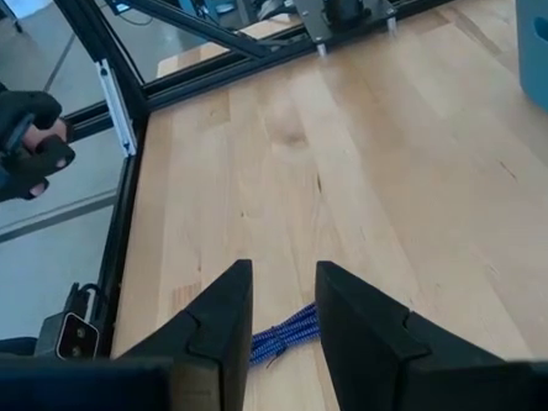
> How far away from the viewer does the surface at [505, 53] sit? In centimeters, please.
I'd say 48.5 cm.
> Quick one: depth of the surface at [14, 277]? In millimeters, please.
That's 1825 mm.
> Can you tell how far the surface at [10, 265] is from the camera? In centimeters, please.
It's about 189.6 cm away.
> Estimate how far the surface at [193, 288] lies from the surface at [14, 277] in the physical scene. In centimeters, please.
Approximately 186.2 cm.
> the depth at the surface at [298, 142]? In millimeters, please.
492 mm or so.
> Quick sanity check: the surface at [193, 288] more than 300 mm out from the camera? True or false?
true
